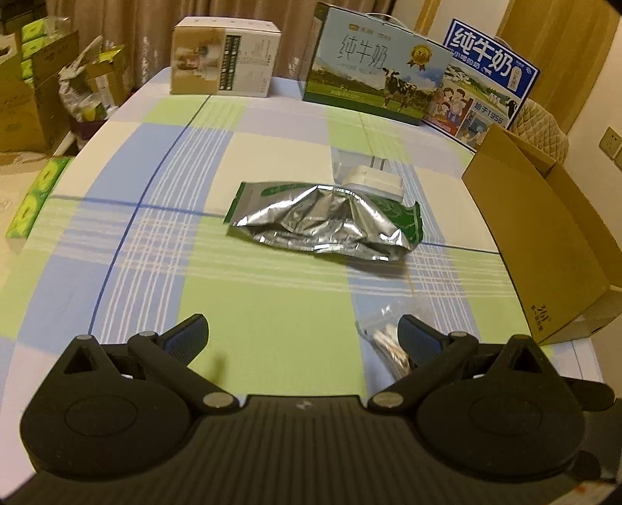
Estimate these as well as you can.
Along the optical axis, point (149, 269) is offset behind point (208, 387) by 16.2cm.
The estimated depth of point (388, 124) from the camera is 54.5cm.
Comparing point (393, 445) and point (451, 279), the more distant object is point (451, 279).
The distance from point (429, 142) to point (208, 387) is 61.6cm.
The estimated depth of point (429, 142) from the camera is 54.7cm.
